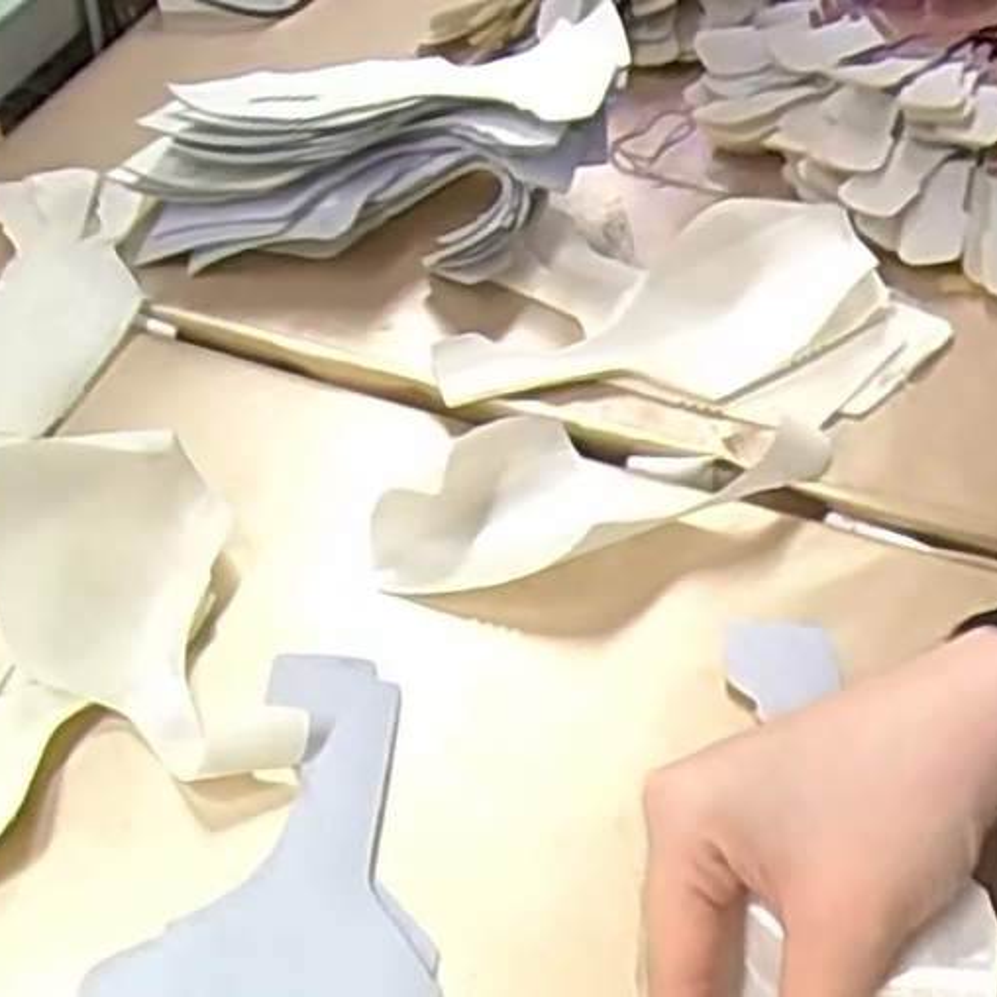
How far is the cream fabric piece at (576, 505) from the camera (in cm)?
46.6
